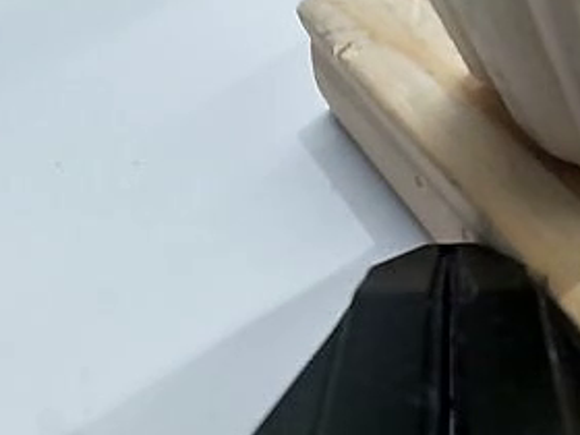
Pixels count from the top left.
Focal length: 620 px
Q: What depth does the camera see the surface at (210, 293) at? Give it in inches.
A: about 5 in
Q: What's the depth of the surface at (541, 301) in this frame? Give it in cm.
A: about 8 cm
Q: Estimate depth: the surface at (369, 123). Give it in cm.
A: about 10 cm
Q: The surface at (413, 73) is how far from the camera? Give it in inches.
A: about 4 in
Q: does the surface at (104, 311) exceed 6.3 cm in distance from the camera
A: yes
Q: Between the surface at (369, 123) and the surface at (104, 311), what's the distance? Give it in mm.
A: about 59 mm
